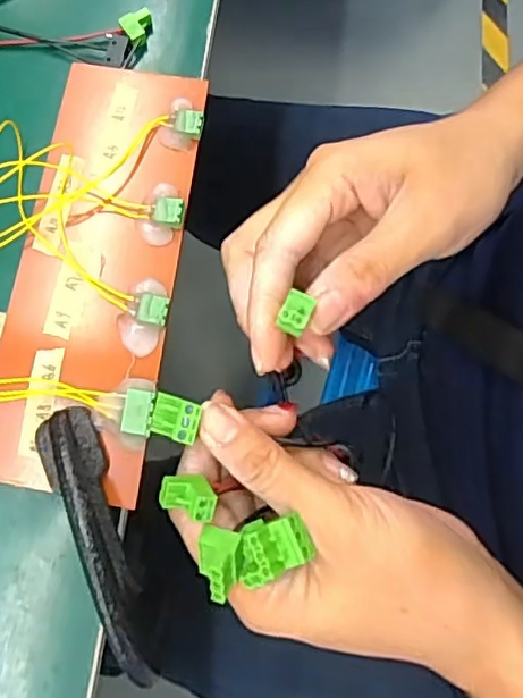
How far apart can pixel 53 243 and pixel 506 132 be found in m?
0.21

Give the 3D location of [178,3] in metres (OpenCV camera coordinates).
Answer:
(-0.043, -0.187, 0.316)

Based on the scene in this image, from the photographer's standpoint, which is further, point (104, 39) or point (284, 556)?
point (104, 39)

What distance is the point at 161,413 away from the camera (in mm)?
282

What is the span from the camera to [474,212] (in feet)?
0.89

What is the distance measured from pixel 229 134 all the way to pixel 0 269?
1.190 feet

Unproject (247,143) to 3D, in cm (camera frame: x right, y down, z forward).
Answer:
(-1.2, -19.8, 60.0)

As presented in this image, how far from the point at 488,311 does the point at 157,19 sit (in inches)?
9.39

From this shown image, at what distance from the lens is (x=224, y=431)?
28.5 cm

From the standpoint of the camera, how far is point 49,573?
0.29m

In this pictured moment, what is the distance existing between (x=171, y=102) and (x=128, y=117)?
0.02 meters

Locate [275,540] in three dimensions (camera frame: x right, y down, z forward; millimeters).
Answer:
(2, 64, 270)

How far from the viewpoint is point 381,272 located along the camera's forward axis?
0.27 m

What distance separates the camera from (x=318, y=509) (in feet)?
0.90

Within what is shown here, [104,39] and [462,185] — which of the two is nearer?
[462,185]

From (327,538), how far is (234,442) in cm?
4.6

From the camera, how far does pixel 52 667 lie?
29.0 centimetres

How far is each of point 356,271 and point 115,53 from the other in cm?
16.8

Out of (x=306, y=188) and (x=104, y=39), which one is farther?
(x=104, y=39)

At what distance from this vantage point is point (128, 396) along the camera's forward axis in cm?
28.2

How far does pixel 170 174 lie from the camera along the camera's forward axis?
297 millimetres
